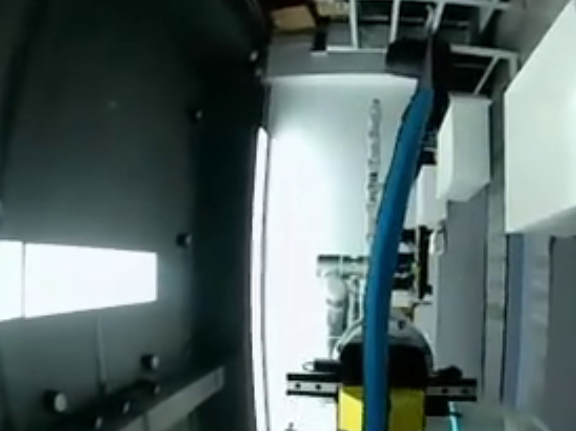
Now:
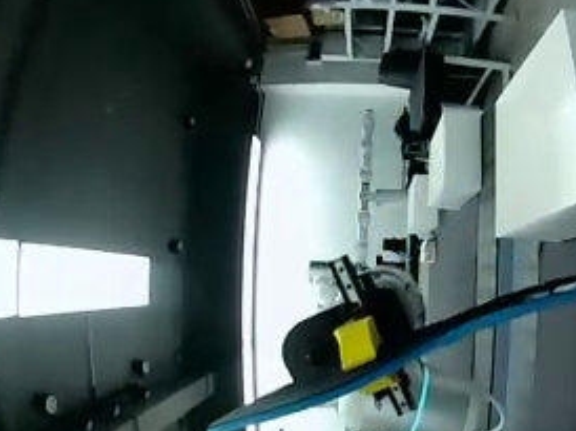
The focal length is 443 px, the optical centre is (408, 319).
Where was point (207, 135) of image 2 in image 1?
[212, 128]
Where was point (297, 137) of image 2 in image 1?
[304, 128]
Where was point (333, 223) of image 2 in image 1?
[340, 215]
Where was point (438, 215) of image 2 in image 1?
[446, 206]
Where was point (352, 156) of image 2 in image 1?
[359, 147]
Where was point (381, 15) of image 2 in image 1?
[386, 5]
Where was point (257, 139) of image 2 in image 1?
[263, 131]
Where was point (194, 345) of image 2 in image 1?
[203, 339]
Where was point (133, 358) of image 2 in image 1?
[142, 353]
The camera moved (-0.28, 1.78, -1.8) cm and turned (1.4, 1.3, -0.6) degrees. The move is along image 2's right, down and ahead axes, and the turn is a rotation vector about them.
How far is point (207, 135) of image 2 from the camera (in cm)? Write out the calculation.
Same point in image 1: (212, 128)
Lens distortion: too large to triangulate
Estimated depth ≈ 457.1 cm
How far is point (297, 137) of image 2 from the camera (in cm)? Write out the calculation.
Same point in image 1: (304, 128)
Lens distortion: too large to triangulate
Estimated depth ≈ 478.3 cm
